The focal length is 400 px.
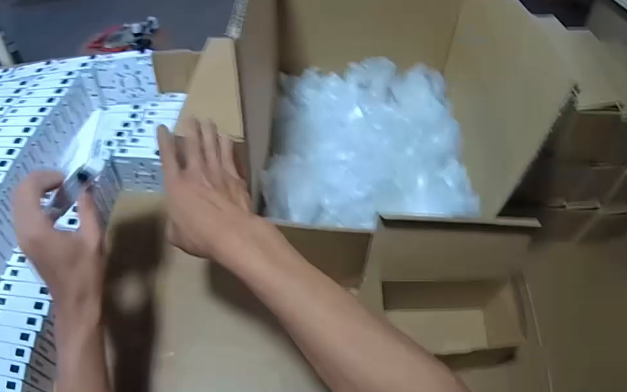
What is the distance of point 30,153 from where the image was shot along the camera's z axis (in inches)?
17.58

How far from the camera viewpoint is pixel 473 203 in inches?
19.45

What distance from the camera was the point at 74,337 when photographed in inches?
11.25

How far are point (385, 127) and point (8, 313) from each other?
0.556m

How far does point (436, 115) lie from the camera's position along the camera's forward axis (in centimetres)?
59.9

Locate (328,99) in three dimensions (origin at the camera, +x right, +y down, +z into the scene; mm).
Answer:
(26, -150, 611)

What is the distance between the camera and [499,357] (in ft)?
1.478

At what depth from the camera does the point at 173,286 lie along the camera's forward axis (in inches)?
20.81

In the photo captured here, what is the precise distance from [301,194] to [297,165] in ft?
0.151

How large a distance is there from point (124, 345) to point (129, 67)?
1.433ft

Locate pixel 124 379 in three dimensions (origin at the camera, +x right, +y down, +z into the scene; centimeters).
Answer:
(-23.2, 23.9, 43.2)

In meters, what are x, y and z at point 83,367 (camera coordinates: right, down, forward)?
(-0.191, 0.151, 0.279)

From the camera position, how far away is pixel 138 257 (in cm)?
54.0

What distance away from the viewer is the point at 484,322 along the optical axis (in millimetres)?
535

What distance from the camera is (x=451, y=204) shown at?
0.526 metres
